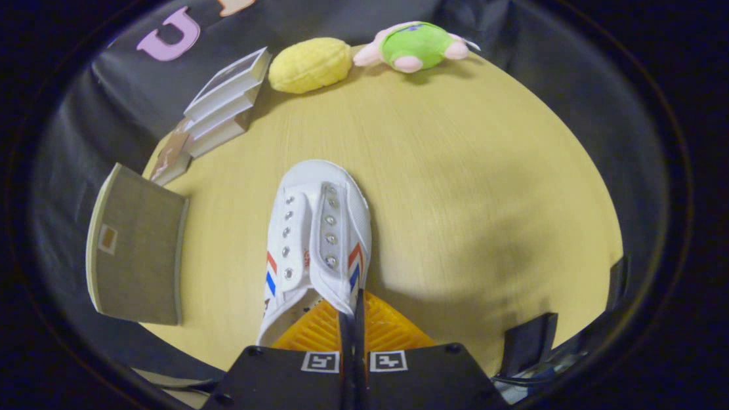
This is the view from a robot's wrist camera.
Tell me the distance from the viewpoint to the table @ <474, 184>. Approximately 19.1 cm
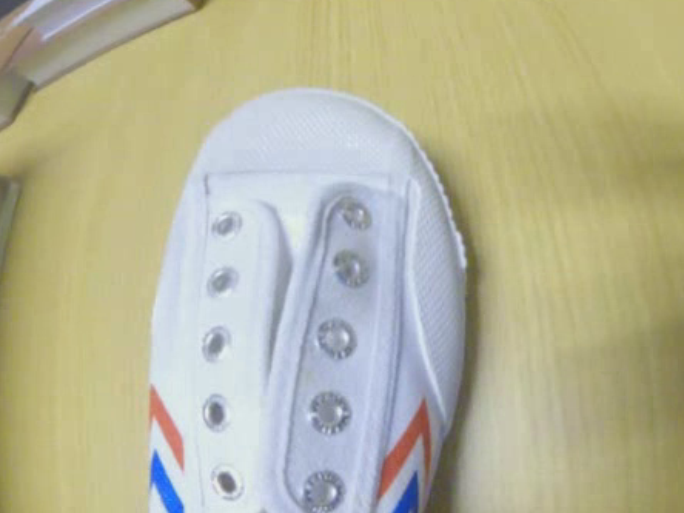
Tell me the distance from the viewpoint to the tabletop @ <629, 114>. Approximately 17.7 cm
